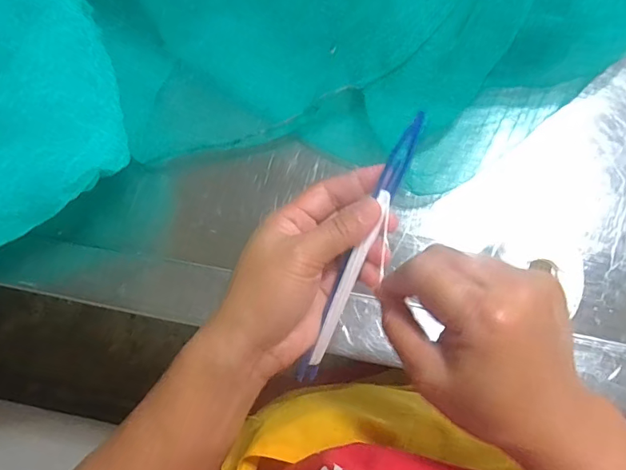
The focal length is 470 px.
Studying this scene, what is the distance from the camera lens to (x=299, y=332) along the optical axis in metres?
0.28

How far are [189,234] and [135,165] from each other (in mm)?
87

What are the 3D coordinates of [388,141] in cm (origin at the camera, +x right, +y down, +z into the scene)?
(7.0, -8.6, 43.4)

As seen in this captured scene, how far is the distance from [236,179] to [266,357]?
226 mm

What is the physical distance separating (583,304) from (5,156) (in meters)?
0.50

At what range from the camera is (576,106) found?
1.429 feet

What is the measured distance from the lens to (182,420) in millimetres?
269

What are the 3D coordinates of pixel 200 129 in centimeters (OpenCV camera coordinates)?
(-11.1, -10.4, 46.7)

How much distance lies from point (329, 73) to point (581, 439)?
1.151ft

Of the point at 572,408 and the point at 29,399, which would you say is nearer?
the point at 572,408

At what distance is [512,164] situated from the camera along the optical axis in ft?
1.42

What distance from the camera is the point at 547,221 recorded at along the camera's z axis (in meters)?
0.42

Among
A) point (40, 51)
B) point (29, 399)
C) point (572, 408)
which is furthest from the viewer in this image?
point (29, 399)

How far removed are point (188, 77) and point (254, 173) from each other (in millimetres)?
127

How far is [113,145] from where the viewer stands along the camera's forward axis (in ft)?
1.36

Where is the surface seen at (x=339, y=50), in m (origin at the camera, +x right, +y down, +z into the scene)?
(0.025, -0.172, 0.441)

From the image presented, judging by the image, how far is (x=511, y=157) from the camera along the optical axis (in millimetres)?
435

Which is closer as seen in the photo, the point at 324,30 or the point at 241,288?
the point at 241,288

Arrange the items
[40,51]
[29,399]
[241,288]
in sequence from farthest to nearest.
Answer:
[29,399] → [40,51] → [241,288]

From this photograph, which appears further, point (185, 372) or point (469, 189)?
point (469, 189)

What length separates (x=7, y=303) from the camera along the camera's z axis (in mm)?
1268

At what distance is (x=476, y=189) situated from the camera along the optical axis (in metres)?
0.43

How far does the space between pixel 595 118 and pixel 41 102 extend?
490mm
